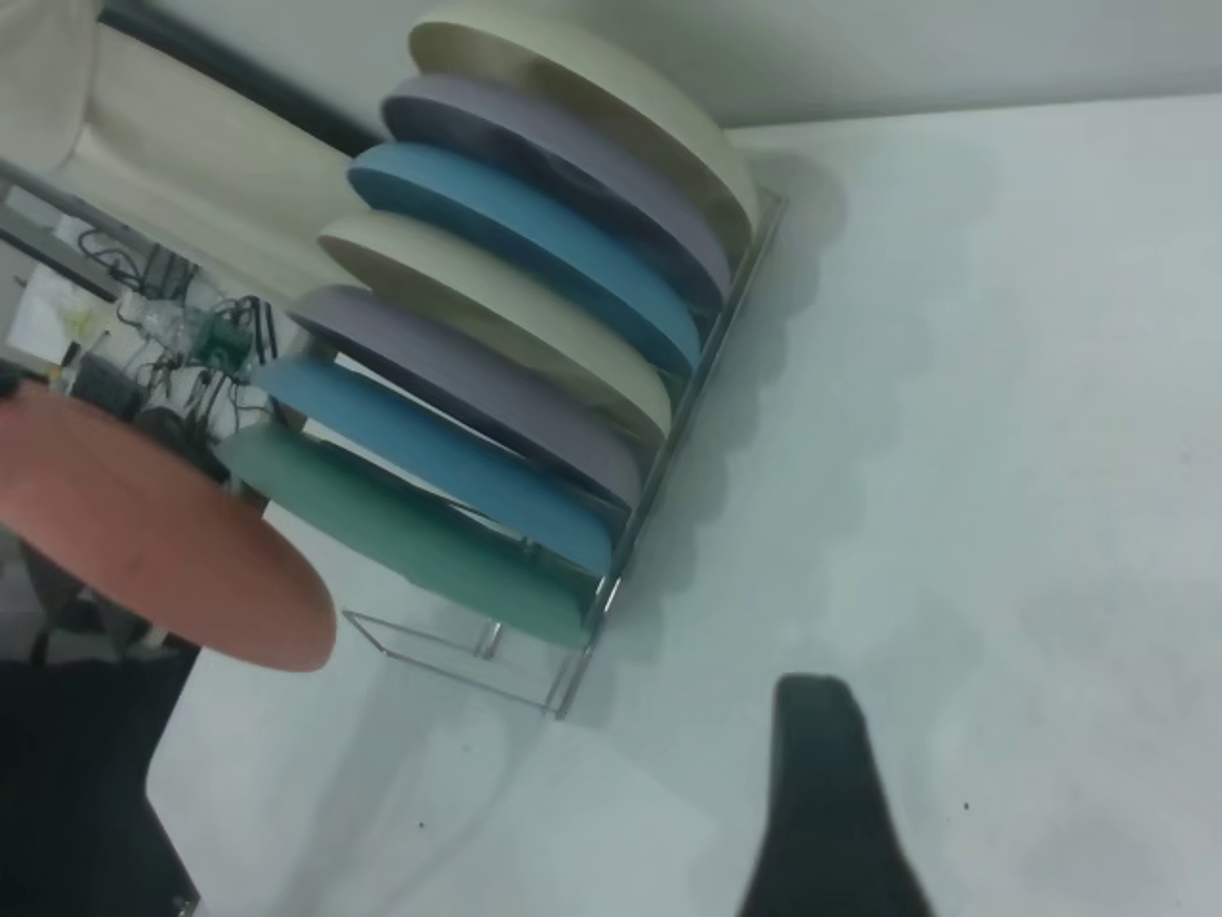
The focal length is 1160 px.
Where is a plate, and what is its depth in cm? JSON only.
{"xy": [434, 186], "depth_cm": 45.7}
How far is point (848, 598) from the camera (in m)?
0.48
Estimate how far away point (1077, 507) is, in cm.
42.1
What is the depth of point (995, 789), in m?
0.40
